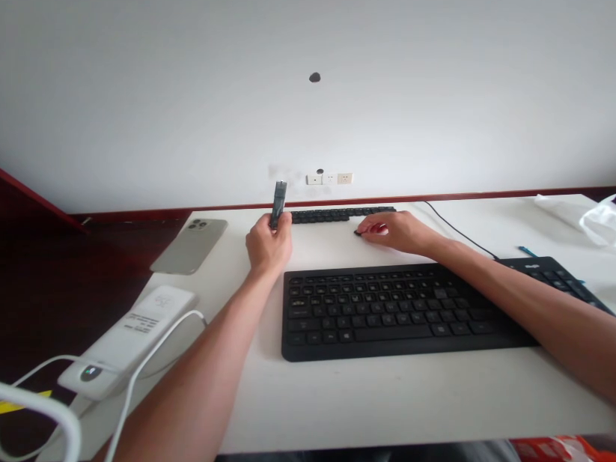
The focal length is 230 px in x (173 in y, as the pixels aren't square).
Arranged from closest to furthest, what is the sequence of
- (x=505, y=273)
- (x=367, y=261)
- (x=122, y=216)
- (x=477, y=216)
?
(x=505, y=273) → (x=367, y=261) → (x=477, y=216) → (x=122, y=216)

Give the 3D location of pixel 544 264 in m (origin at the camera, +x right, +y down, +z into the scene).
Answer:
(0.366, 0.068, 0.347)

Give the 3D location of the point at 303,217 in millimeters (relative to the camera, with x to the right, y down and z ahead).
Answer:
(-8, -38, 485)

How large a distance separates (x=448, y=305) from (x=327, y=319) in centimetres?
16.5

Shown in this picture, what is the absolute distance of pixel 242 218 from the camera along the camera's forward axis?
0.500 meters

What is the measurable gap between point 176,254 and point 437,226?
497 mm

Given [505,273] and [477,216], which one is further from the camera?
[477,216]

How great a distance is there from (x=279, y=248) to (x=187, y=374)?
19.8 cm

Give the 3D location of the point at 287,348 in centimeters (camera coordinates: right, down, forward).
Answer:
(-2.4, 18.6, 29.1)

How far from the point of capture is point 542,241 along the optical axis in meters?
0.406

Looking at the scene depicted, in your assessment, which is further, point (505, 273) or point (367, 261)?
point (367, 261)

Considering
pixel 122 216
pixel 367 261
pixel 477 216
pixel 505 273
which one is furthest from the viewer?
pixel 122 216

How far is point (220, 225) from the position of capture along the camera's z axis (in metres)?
0.484

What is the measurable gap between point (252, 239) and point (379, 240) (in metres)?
0.210

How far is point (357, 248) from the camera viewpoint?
0.406 metres

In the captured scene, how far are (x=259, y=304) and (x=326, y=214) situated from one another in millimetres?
263

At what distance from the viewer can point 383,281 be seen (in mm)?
349

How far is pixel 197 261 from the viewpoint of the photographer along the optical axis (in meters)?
0.416

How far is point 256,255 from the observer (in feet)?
1.172

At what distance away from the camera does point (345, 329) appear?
29.6 centimetres

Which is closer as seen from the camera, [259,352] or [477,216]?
[259,352]

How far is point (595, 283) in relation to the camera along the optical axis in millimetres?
342

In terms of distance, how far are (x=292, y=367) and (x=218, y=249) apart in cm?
26.8
